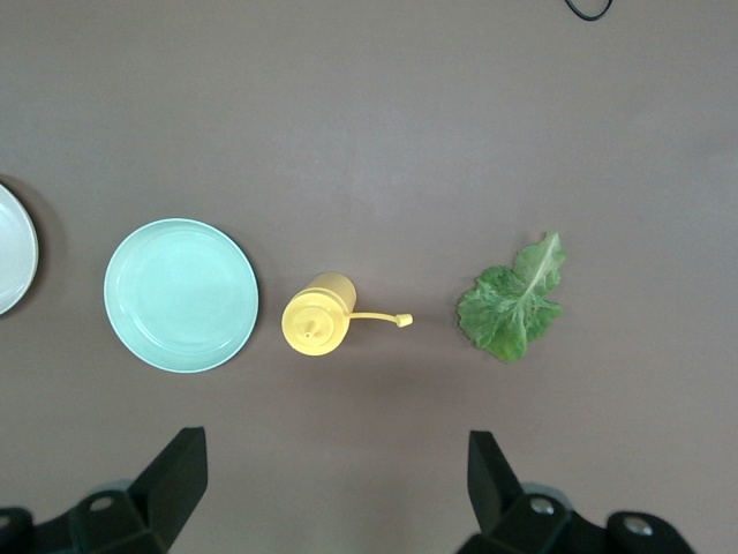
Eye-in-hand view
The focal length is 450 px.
Determine whether the yellow squeeze bottle near (x=316, y=316) or the lettuce leaf near (x=505, y=312) is closer to the gripper's fingertip.
Answer: the yellow squeeze bottle
